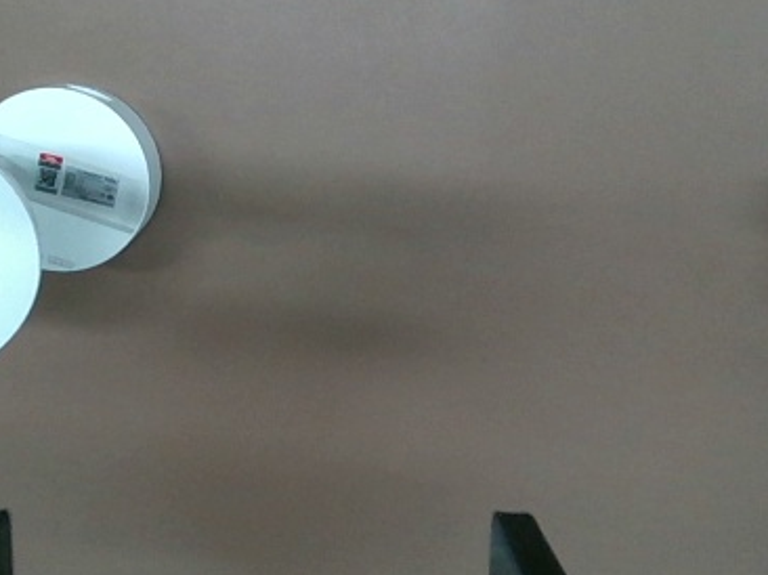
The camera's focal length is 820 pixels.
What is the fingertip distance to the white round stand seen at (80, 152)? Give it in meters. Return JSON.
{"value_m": 0.385}
